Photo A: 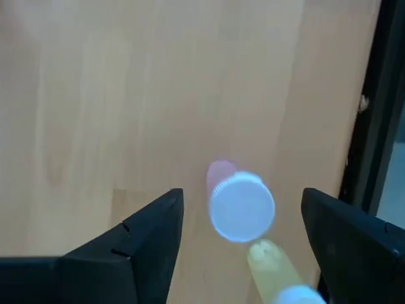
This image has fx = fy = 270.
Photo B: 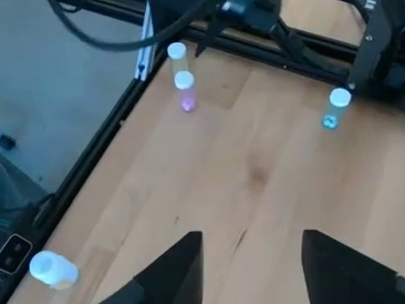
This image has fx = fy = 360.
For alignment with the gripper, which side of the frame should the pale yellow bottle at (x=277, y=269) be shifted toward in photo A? Left
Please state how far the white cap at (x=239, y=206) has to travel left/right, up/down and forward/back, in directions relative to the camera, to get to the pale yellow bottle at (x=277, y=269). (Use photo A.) Right 23 mm, then down 40 mm, then forward 32 mm
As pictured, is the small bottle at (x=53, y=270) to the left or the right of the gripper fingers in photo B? Left
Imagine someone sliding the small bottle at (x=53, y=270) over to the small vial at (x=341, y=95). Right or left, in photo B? Right
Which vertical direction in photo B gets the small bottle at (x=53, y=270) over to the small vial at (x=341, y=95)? Up
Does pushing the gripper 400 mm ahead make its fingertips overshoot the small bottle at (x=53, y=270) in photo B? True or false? True
